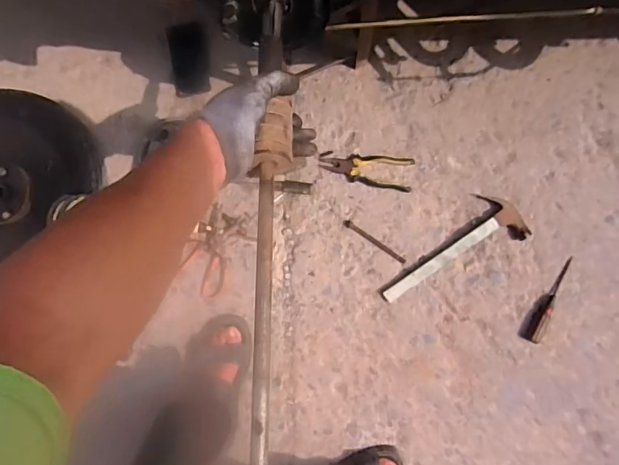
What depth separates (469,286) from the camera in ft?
3.27

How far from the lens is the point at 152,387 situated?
1.04 m

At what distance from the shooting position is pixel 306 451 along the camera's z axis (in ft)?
3.35

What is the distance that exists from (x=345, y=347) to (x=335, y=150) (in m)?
0.44

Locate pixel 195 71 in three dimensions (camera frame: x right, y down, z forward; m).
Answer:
(-0.251, -0.354, 1.034)

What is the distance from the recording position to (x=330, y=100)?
1.06m

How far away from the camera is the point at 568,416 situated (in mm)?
971

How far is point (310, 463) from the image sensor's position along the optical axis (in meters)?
1.01

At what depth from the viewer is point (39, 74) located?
112.1 centimetres

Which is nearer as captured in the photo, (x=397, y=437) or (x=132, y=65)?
(x=397, y=437)

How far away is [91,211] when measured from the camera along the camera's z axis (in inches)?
11.95

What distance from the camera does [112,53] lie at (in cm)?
109.9

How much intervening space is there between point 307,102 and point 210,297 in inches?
19.42

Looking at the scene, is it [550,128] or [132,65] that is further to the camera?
[132,65]

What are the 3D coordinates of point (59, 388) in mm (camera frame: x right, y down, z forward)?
(-127, 79, 238)

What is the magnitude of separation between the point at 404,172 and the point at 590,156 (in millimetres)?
401

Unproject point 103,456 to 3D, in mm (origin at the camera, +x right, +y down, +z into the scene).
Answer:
(-443, 483, 1006)

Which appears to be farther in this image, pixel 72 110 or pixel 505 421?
pixel 72 110

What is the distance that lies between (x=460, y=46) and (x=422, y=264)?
489mm

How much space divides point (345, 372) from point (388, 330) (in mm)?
130

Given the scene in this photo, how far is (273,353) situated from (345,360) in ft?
0.52
